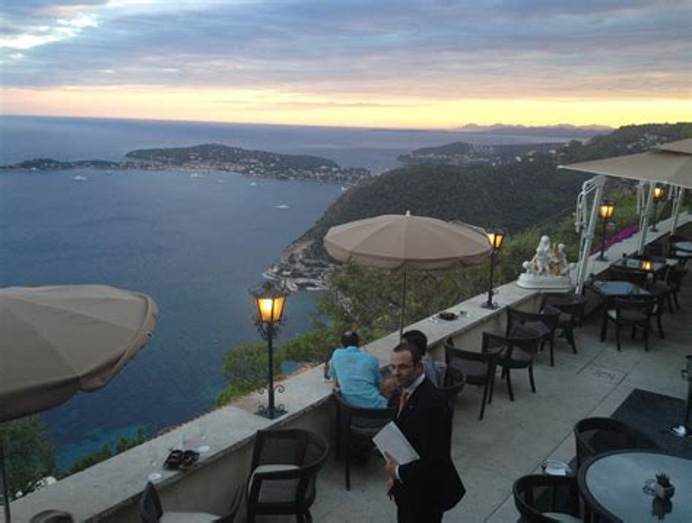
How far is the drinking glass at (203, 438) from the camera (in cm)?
410.7
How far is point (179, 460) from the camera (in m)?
3.724
